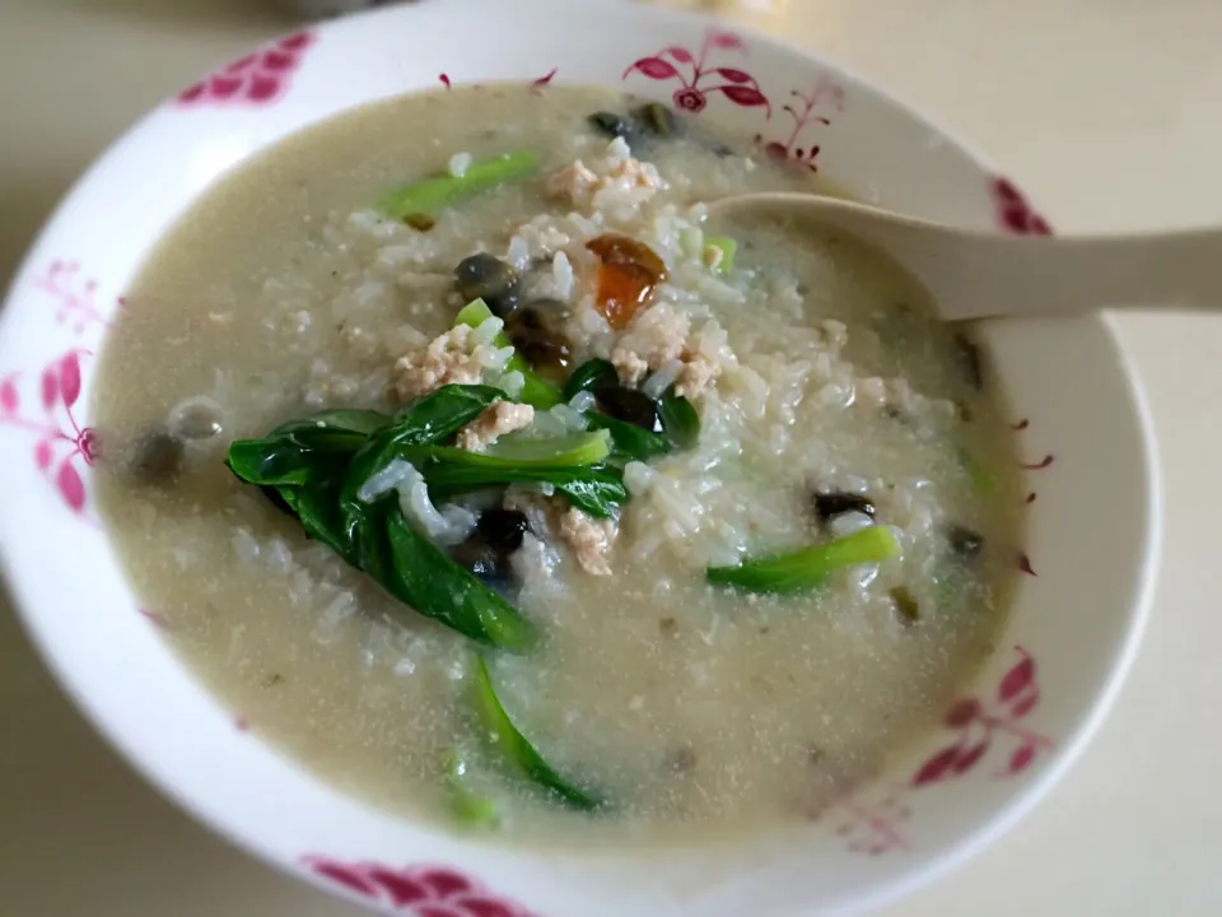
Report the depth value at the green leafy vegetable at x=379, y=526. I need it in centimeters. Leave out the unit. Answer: 27.0
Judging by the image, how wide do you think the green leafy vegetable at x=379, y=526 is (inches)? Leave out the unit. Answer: 1.5
